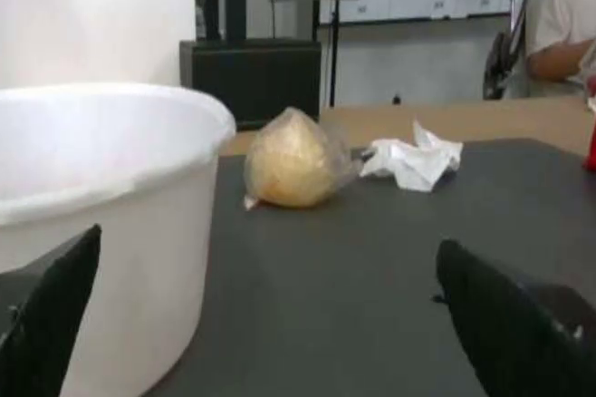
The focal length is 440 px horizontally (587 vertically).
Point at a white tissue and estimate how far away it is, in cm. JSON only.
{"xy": [419, 164], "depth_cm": 44.6}
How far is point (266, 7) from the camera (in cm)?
277.6
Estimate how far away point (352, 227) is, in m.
0.37
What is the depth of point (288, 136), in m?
0.38
